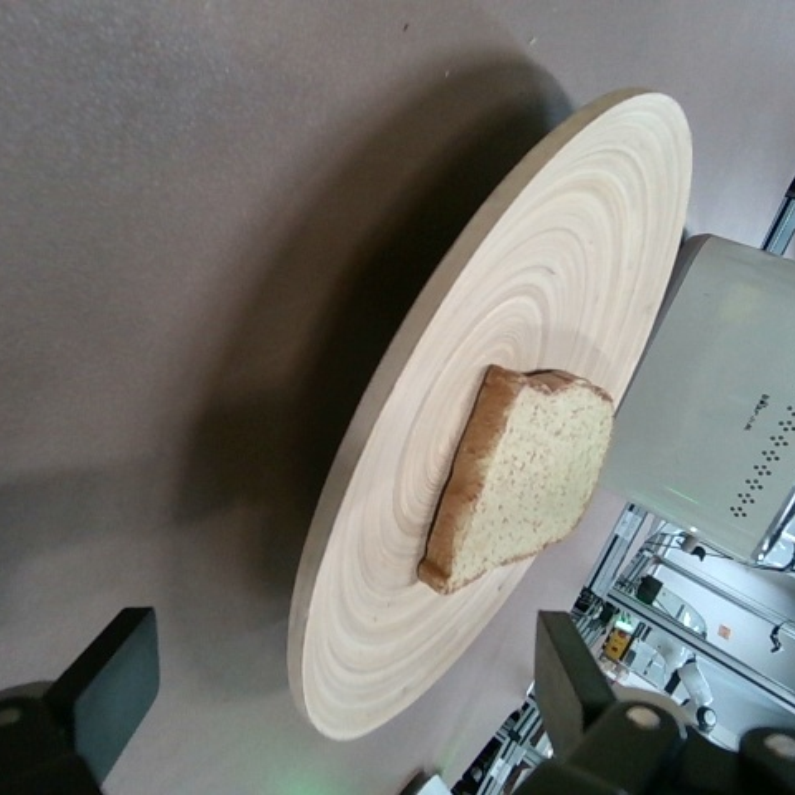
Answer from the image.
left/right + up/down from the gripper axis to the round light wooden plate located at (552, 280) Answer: Shift 8.7 cm right and 10.8 cm up.
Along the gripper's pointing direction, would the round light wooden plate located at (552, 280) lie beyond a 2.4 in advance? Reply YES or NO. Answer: YES
